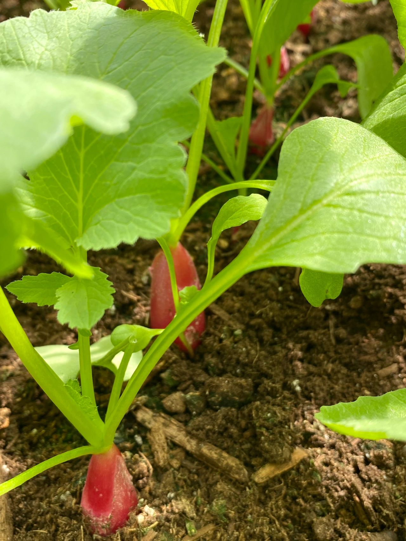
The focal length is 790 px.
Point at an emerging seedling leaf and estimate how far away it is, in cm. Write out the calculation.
Pixel: (72, 362)
Opposite edges: (42, 358), (140, 360)
Apparent size = sqrt((140 - 42)^2 + (360 - 358)^2) = 98 px
Physical size: about 3.6 cm
Distance from the camera = focal length * physical size / apparent size = 790 * 3.6 / 98 = 29.0 cm
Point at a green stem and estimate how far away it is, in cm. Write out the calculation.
Pixel: (173, 335)
Opposite edges: (104, 440), (241, 252)
Apparent size = sqrt((241 - 104)^2 + (440 - 252)^2) = 233 px
Physical size: about 7.2 cm
Distance from the camera = focal length * physical size / apparent size = 790 * 7.2 / 233 = 24.4 cm
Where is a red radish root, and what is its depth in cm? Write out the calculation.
Pixel: (166, 293)
Opposite edges: (171, 248), (183, 350)
Apparent size = sqrt((183 - 171)^2 + (350 - 248)^2) = 103 px
Physical size: about 4.1 cm
Distance from the camera = focal length * physical size / apparent size = 790 * 4.1 / 103 = 31.4 cm
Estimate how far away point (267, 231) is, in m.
0.23
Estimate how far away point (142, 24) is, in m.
0.23
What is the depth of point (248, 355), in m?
0.31
